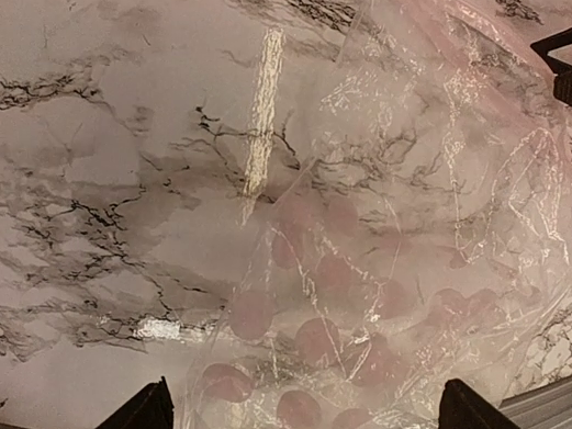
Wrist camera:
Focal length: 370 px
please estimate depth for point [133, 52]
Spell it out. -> Nineteen centimetres.
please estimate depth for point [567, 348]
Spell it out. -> Thirty-two centimetres.
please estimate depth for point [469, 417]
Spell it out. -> Seven centimetres.
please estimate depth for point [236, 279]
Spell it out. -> Twenty-two centimetres.
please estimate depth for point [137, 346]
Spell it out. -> Twenty-one centimetres.
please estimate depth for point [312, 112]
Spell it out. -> Twenty-two centimetres.
